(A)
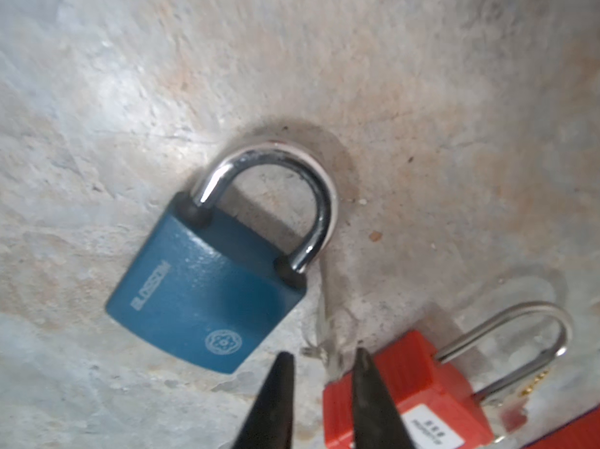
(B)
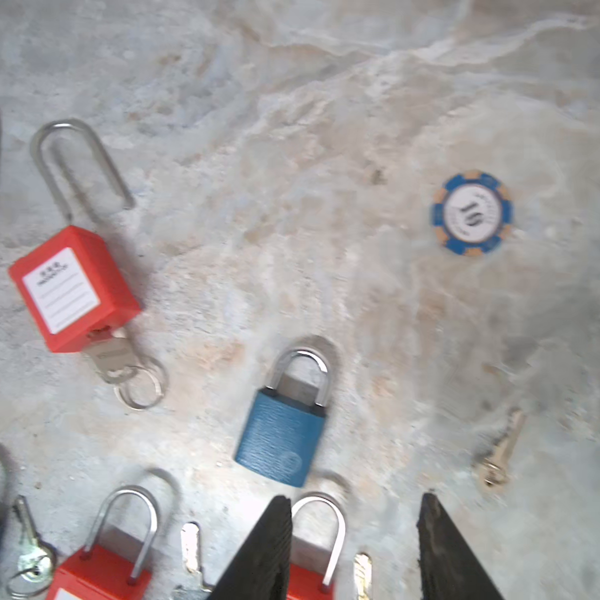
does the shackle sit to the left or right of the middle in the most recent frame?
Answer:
left
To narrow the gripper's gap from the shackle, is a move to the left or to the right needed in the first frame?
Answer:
right
